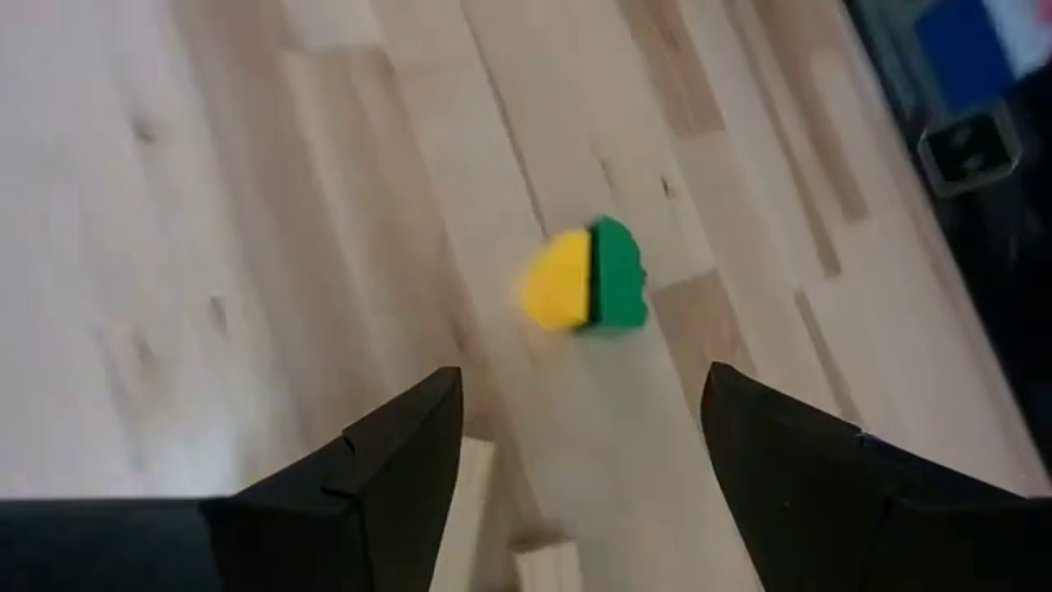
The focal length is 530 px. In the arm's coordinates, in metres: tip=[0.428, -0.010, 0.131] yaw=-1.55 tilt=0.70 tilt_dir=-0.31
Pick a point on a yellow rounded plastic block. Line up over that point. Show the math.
Yellow rounded plastic block: pixel (553, 295)
Going straight down, the gripper lands at: (479, 434)
Error right in the image ~ 0.023 m
Error up in the image ~ 0.054 m
Image right, in the arm's axes = (cos(yaw), sin(yaw)) = (cos(-1.55), sin(-1.55)) = (0.021, -1.000)
Image up, in the arm's axes = (-sin(yaw), cos(yaw)) = (1.000, 0.021)
Move = error right * image right + error up * image up = 0.023 * (0.021, -1.000) + 0.054 * (1.000, 0.021) = (0.054, -0.022) m
Target = tip + move = (0.428, -0.010) + (0.054, -0.022) = (0.482, -0.032) m
Length of the move = sqrt(0.054**2 + (-0.022)**2) = 0.058 m
Already lined up (within 0.02 m)? 0.058 >= 0.02, so no
